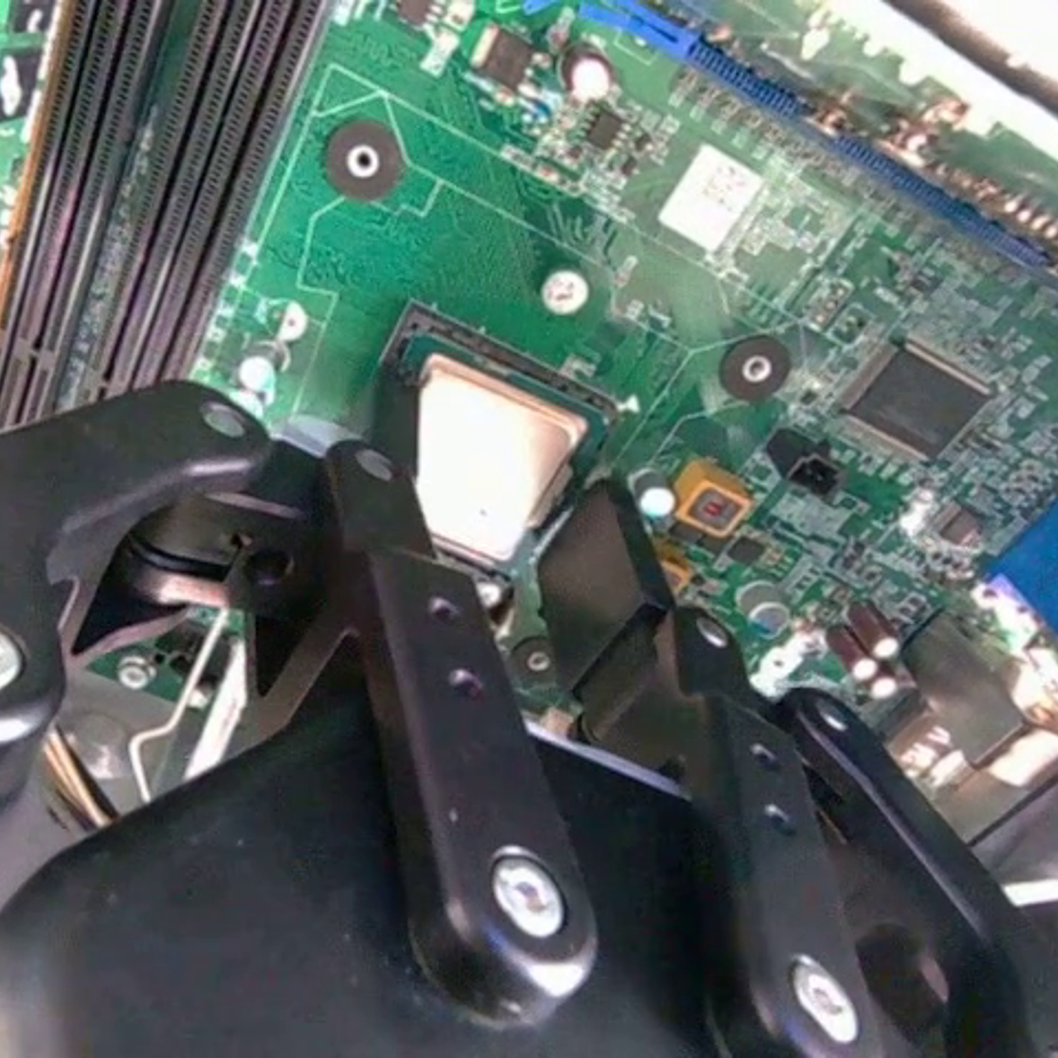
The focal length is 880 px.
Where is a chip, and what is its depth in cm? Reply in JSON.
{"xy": [913, 402], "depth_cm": 15.5}
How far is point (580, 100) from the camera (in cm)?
13.1
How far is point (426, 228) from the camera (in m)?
0.142
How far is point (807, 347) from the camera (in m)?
0.151
